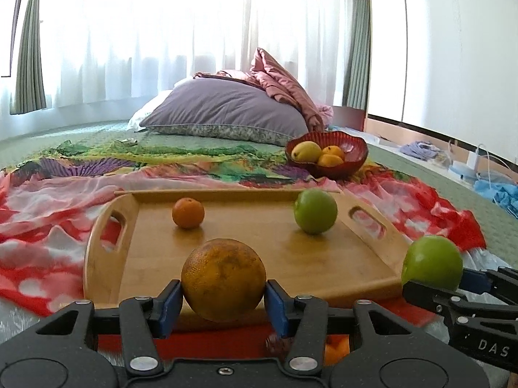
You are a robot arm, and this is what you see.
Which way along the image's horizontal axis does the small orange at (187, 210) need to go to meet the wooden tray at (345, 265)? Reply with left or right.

right

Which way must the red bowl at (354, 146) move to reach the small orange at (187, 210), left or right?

left

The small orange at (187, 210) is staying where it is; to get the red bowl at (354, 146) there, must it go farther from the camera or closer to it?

closer

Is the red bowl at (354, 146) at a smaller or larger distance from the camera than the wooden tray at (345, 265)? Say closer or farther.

farther

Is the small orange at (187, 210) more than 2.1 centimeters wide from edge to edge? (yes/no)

yes

